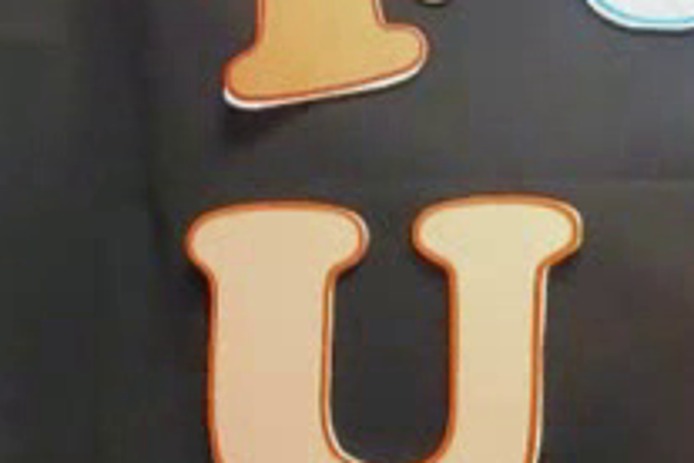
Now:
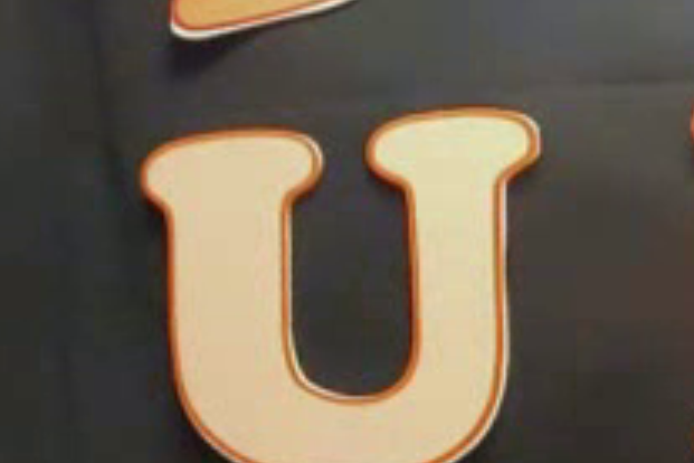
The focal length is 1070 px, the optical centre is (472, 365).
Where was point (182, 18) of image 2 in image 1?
[236, 87]
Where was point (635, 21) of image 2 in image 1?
[678, 116]
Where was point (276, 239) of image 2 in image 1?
[319, 312]
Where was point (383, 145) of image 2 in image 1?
[429, 227]
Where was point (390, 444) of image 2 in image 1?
out of view
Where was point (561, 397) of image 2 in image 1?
out of view
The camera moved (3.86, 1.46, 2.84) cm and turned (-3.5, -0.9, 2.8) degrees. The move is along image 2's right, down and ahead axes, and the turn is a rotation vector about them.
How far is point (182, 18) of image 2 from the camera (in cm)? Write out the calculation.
In image 1: (236, 87)
Lens distortion: too large to triangulate
Depth by eye ≈ 85.8 cm
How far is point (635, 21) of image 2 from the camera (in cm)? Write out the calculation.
In image 1: (678, 116)
Lens distortion: too large to triangulate
Depth by eye ≈ 77.1 cm
